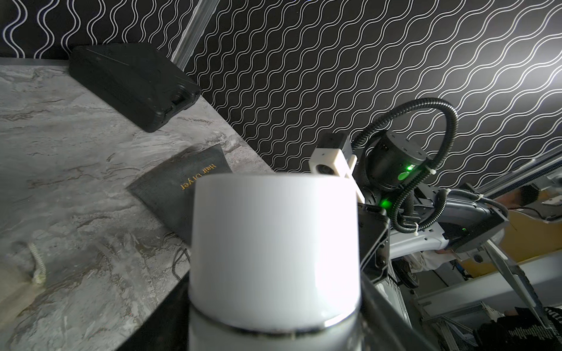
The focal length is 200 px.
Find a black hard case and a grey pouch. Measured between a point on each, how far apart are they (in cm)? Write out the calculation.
Black hard case: pixel (131, 85), depth ≈ 41.2 cm
Grey pouch: pixel (188, 182), depth ≈ 39.8 cm
Gap across the image ≈ 22.7 cm
Depth gap = 41.2 - 39.8 = 1.4 cm
Total distance = √(gap across the image² + depth gap²) = √(22.7² + 1.4²) = 22.7 cm
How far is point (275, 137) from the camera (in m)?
0.76
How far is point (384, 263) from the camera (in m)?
0.21
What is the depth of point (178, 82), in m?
0.55
